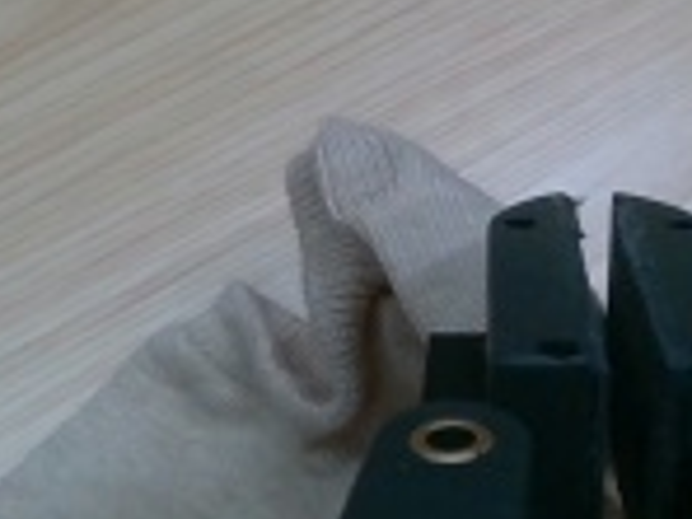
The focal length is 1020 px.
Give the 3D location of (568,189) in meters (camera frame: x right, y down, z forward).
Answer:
(0.040, -0.013, 0.179)

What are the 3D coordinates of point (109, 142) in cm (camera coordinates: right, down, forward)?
(-4.1, -2.1, 18.8)

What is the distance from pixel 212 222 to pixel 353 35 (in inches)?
1.91

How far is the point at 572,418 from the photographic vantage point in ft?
0.241

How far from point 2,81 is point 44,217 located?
32mm

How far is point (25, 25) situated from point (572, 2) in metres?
0.107

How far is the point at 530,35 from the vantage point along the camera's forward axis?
7.74 inches

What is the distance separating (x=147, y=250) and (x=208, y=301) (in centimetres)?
1.5

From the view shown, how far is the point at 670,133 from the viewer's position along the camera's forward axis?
0.602 ft

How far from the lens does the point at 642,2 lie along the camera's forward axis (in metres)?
0.200

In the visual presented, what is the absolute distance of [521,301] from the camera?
0.080 meters

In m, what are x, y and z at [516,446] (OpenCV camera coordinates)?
(0.011, 0.012, 0.066)

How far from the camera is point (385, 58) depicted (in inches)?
7.68

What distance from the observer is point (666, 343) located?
73 mm

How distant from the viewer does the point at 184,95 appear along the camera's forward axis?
19.3cm

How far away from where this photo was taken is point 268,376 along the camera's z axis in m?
0.162
